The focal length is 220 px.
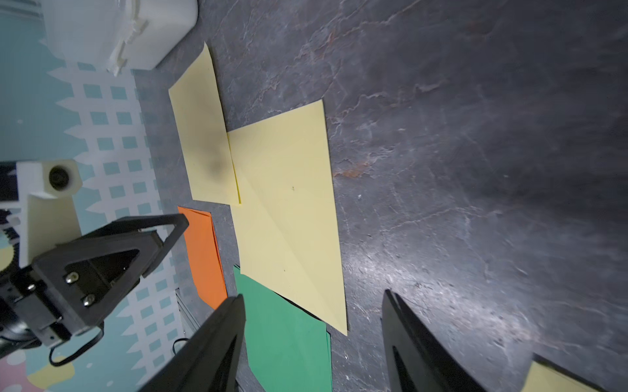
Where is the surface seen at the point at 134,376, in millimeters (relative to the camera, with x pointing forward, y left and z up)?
(679, 539, -540)

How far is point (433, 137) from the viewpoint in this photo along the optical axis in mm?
123

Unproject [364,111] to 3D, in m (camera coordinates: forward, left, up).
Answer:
(0.148, -0.037, 0.049)

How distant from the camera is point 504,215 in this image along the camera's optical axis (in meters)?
0.108

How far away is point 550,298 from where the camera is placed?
10.3cm

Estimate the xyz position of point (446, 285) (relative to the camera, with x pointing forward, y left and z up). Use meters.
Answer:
(0.133, -0.084, -0.054)

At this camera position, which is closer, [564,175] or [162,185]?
[564,175]

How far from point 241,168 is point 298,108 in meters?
0.121

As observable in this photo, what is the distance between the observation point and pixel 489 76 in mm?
102

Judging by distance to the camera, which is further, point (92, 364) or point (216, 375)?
point (92, 364)

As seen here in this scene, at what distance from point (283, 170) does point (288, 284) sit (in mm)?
123

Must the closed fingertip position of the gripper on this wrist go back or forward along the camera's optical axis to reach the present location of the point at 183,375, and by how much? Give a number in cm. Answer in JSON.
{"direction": "back", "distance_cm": 4.1}

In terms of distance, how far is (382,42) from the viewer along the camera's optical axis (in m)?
0.131

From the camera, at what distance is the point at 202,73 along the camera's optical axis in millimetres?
296

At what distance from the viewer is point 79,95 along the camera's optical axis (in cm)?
53.2

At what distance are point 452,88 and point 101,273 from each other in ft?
0.965

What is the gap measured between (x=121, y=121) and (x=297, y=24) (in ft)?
2.136

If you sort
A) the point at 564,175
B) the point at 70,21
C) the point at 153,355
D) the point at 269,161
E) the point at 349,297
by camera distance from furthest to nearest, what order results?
the point at 153,355 → the point at 70,21 → the point at 269,161 → the point at 349,297 → the point at 564,175

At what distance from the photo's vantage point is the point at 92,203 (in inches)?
22.40

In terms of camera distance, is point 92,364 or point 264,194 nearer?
point 264,194

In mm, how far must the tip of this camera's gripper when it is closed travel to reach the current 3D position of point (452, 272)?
91

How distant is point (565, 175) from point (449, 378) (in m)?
0.097

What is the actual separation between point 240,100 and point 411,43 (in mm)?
183

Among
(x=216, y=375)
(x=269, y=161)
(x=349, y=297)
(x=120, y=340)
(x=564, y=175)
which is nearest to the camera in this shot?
(x=216, y=375)

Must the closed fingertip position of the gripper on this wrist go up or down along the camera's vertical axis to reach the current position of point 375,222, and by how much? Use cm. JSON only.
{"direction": "up", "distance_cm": 2.9}

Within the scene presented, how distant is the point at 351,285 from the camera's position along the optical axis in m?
0.186

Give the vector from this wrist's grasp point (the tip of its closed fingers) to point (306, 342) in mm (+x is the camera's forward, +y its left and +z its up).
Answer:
(154, 4, -111)
